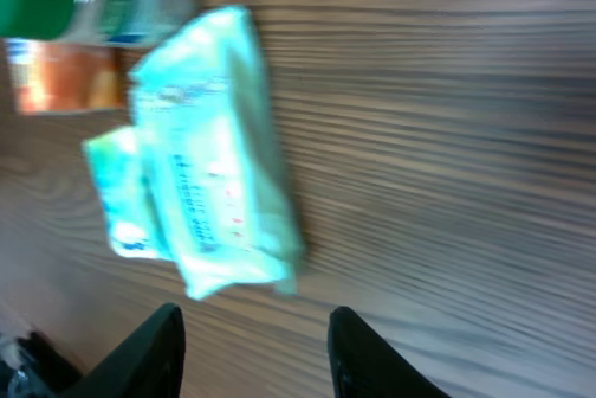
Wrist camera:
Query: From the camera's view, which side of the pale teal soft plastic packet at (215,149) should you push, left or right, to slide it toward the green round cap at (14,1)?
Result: right
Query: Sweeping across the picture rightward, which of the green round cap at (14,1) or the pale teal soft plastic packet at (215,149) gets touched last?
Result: the pale teal soft plastic packet
